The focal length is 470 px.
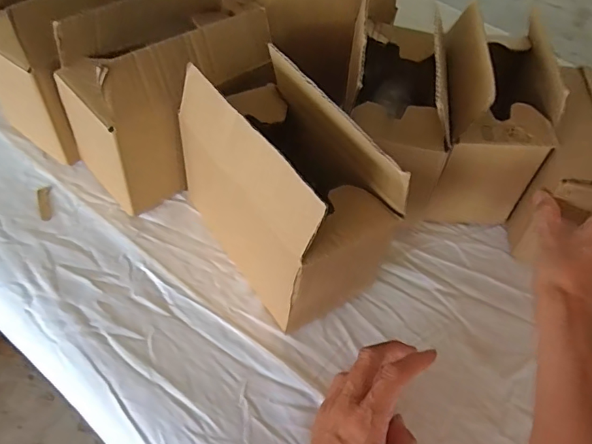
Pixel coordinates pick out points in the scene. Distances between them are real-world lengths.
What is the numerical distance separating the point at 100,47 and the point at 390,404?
15.02 inches

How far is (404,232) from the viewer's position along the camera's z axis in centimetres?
48.9

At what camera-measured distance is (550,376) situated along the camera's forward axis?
0.309m

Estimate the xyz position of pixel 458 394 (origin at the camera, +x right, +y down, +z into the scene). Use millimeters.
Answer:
(136, 145, 396)

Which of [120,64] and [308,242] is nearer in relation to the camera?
[308,242]

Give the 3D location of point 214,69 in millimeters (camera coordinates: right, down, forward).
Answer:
(-73, -136, 412)

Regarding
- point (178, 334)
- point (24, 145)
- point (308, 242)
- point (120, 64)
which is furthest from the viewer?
point (24, 145)

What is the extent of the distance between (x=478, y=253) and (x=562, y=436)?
9.32 inches

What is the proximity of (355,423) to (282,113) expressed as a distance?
0.823 ft

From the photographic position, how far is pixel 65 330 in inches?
15.63

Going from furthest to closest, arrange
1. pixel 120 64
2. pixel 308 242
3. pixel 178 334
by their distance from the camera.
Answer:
pixel 178 334 → pixel 120 64 → pixel 308 242

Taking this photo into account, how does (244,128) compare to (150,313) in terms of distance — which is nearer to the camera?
(244,128)

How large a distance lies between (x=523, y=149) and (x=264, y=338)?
0.932 feet

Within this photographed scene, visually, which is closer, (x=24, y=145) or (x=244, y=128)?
(x=244, y=128)

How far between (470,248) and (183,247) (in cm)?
29.5

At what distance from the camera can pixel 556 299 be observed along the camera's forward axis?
0.338 metres

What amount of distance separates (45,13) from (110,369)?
0.300m

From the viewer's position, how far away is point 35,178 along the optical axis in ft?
1.573

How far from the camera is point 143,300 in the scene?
41.8 cm

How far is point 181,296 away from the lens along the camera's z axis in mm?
424

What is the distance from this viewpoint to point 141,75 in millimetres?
368

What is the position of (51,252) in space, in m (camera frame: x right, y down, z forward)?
(-0.227, 0.028, 0.434)

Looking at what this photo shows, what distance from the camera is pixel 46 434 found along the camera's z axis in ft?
3.033
